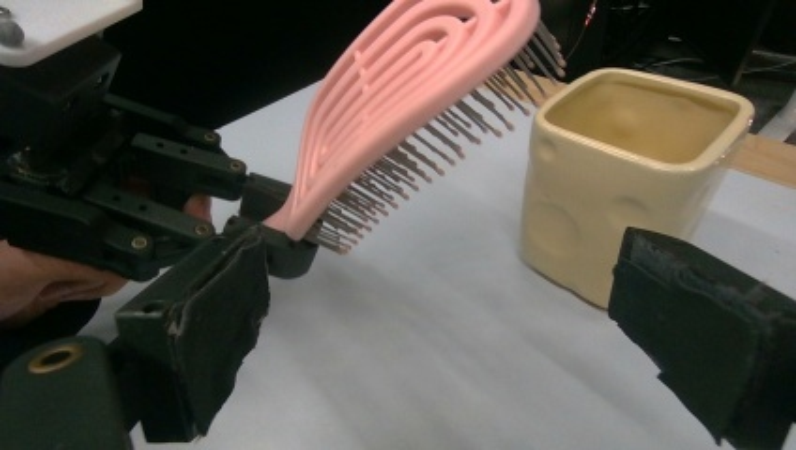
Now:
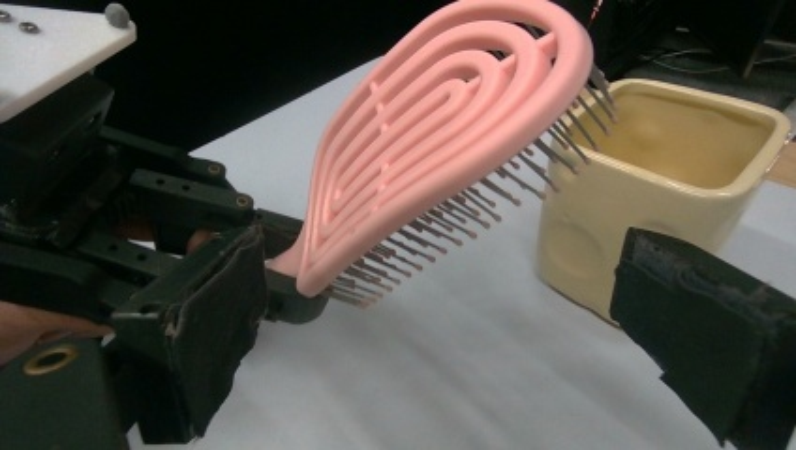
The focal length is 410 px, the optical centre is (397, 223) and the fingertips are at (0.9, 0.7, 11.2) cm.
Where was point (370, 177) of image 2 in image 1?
[352, 128]
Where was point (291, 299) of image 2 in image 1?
[281, 252]
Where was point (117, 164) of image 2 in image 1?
[120, 126]
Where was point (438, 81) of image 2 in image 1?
[412, 44]
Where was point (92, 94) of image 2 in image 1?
[101, 57]
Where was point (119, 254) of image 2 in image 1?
[122, 203]
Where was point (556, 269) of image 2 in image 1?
[537, 249]
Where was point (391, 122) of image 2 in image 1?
[372, 83]
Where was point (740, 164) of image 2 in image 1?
[705, 143]
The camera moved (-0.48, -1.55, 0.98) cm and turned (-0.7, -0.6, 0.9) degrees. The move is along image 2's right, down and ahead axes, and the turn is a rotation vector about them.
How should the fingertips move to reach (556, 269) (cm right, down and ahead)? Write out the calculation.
Same point in image 1: (537, 249)
Lens distortion: small
With the camera's turn undone = (537, 249) rotated by (0.7, 0.6, -0.9) degrees = (542, 242)
Shift in y = 242 − 269 = -27 px
Pixels from centre = 242 − 223 = 19 px
Depth = (focal length × move down − pixels from centre × move ahead) ÷ shift = (410 × (-1.55) − 19 × 0.98) ÷ (-27) = (-635.5 − 18.62) ÷ (-27) = -654.12 ÷ (-27) = 24.2 cm
Right of the camera = (x − centre x) × depth ÷ focal length = (556 − 397) × 24.2 ÷ 410 = 9.4 cm
Down from the camera = (y − centre y) × depth ÷ focal length = (269 − 223) × 24.2 ÷ 410 = 2.7 cm
Offset = (right, down, depth) − fingertips = (9.4, 2.7, 24.2) − (0.9, 0.7, 11.2) = (8.5, 2.0, 13.0) cm
Would the fingertips close on that exact spot? no
